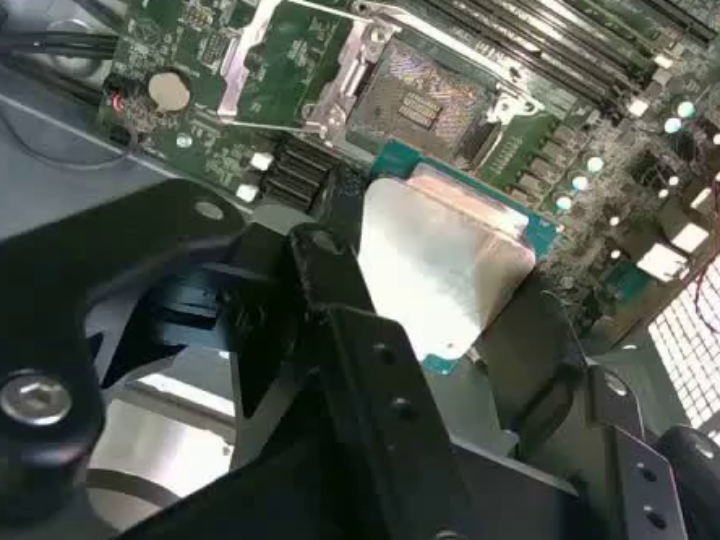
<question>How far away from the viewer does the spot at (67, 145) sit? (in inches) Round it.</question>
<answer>13</answer>
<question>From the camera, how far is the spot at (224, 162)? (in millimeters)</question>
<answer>348</answer>
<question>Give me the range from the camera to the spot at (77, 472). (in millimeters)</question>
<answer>61</answer>
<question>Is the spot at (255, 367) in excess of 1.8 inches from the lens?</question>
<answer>yes</answer>
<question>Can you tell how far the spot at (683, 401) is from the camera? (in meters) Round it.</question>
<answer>0.30</answer>
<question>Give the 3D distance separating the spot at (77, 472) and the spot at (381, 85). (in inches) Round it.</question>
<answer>11</answer>
